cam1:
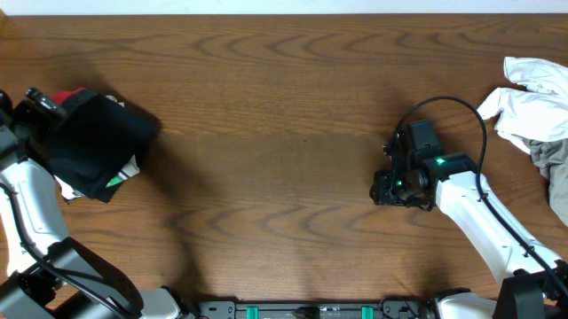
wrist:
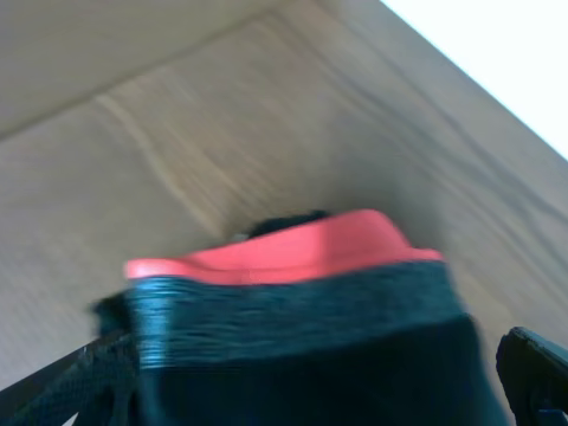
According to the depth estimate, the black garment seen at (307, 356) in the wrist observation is 9.0 inches from the camera.
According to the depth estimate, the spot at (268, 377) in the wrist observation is 8.8 inches from the camera.
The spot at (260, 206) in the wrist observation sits 12.9 inches from the camera.
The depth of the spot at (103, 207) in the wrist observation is 12.1 inches.
